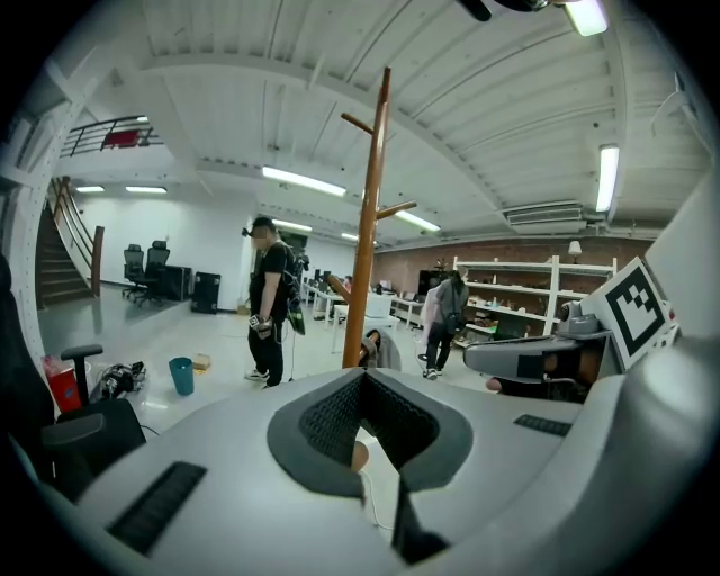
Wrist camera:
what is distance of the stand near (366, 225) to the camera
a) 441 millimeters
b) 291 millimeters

b

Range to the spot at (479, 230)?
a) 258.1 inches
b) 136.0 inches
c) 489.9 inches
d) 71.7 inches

b

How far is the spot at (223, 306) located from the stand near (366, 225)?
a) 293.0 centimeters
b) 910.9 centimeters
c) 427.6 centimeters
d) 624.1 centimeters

c

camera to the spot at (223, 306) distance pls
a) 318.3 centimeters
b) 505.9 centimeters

a

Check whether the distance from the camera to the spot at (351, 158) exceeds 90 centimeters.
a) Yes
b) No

a

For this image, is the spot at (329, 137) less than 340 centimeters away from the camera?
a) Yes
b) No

a

